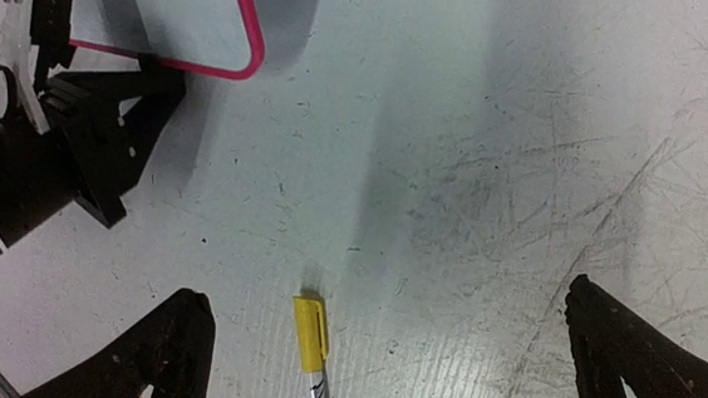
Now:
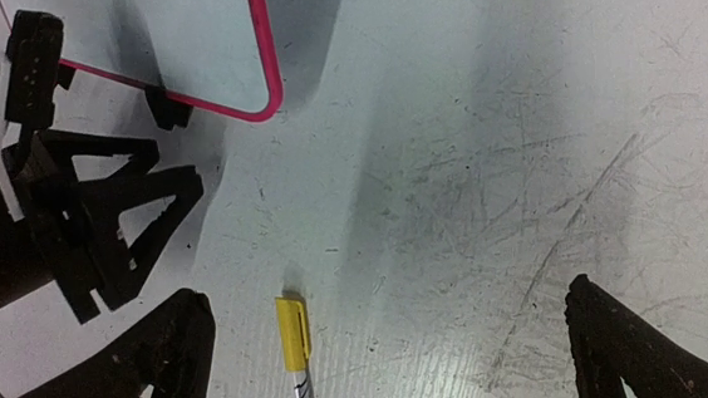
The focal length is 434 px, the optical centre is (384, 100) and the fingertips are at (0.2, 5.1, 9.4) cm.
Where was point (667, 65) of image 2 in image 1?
[700, 68]
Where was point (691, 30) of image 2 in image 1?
out of view
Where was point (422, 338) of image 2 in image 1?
[443, 341]
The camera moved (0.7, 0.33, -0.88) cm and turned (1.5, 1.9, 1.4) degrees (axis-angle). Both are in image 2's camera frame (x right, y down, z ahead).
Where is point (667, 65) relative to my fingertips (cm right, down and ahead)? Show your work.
Match in image 1: (700, 68)
Lens distortion: too large to triangulate
Estimated depth ≈ 21.1 cm
Right of the camera ≈ 16.1 cm
Down from the camera ≈ -2.0 cm
From the fingertips = (right, down, depth) - fingertips = (16.1, -2.0, 21.1) - (0.2, 5.1, 9.4) = (15.9, -7.1, 11.7) cm
Would the fingertips close on that exact spot? no
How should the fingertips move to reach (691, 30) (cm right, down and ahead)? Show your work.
Match in image 1: out of view, so can't triangulate
Estimated depth ≈ 21.4 cm
Right of the camera ≈ 18.5 cm
Down from the camera ≈ -4.2 cm
From the fingertips = (right, down, depth) - fingertips = (18.5, -4.2, 21.4) - (0.2, 5.1, 9.4) = (18.3, -9.3, 12.0) cm
Would the fingertips close on that exact spot? no
